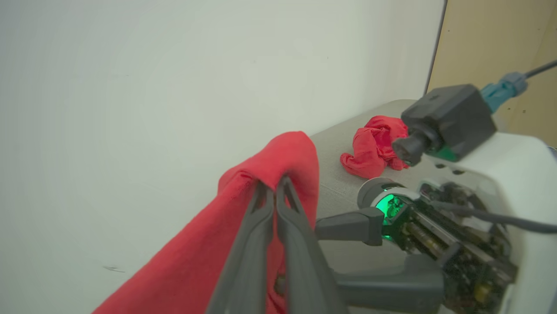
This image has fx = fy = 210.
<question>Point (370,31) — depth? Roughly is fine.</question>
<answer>0.88 metres.</answer>
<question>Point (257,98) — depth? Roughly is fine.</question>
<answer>0.61 metres.</answer>
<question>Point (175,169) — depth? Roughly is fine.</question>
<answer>0.51 metres.</answer>
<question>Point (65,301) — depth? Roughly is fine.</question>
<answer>0.42 metres.</answer>
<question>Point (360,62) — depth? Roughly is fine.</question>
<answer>0.89 metres.</answer>
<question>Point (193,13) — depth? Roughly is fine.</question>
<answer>0.43 metres.</answer>
